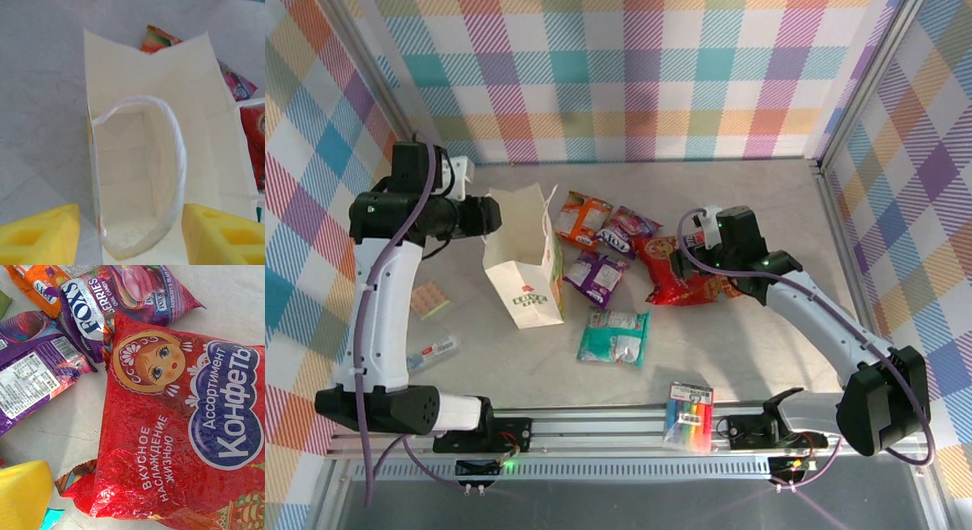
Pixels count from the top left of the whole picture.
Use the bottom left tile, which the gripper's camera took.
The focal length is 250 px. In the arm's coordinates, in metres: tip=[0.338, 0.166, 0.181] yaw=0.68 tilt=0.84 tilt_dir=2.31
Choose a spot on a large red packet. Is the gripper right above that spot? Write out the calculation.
Large red packet: at (210, 436)
Going straight down, the gripper lands at: (182, 476)
Error right in the picture ≈ 0.024 m
Error up in the picture ≈ 0.030 m
Picture right, in the arm's axes = (cos(yaw), sin(yaw)) = (cos(0.68), sin(0.68)) = (0.778, 0.629)
Picture up, in the arm's axes = (-sin(yaw), cos(yaw)) = (-0.629, 0.778)
Move = error right × picture right + error up × picture up = 0.024 × (0.778, 0.629) + 0.030 × (-0.629, 0.778) = (0.000, 0.038) m
Target = tip + move = (0.338, 0.166) + (0.000, 0.038) = (0.338, 0.204) m
Distance to move = √(0.000² + 0.038²) = 0.038 m
Lined up (within 0.02 m)? 0.038 ≥ 0.02, so no
